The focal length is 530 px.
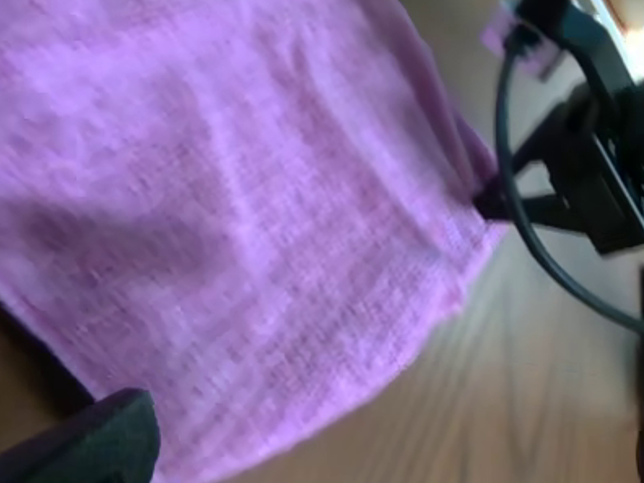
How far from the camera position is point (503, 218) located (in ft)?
1.001

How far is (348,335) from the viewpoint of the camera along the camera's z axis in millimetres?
199

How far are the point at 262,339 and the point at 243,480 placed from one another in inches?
1.64

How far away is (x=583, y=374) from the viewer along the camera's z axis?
1.136ft

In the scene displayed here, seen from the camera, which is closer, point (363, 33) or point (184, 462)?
point (184, 462)

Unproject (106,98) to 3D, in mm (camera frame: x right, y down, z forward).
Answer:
(-66, -45, 173)

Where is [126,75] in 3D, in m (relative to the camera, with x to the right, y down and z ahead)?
(-0.063, -0.054, 0.181)

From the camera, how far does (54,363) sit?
14.1cm

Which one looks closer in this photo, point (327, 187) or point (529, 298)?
point (327, 187)

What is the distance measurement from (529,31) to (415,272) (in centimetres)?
12.3

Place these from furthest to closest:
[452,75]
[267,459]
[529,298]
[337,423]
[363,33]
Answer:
[452,75] → [529,298] → [363,33] → [337,423] → [267,459]

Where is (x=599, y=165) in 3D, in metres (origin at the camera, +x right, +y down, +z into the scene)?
(0.126, -0.035, 0.225)

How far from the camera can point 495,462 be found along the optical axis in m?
0.245

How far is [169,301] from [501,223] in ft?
0.724

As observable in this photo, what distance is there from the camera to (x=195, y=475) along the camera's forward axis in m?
0.149

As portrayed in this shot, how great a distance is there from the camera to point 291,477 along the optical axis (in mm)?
173

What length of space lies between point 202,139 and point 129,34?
0.137ft

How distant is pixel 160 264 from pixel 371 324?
3.37 inches

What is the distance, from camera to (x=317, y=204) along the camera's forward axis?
0.709 feet

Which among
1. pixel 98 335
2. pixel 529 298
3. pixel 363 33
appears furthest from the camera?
pixel 529 298

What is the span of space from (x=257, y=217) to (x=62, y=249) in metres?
0.063

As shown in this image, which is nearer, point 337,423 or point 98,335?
point 98,335

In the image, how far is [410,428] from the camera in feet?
0.708
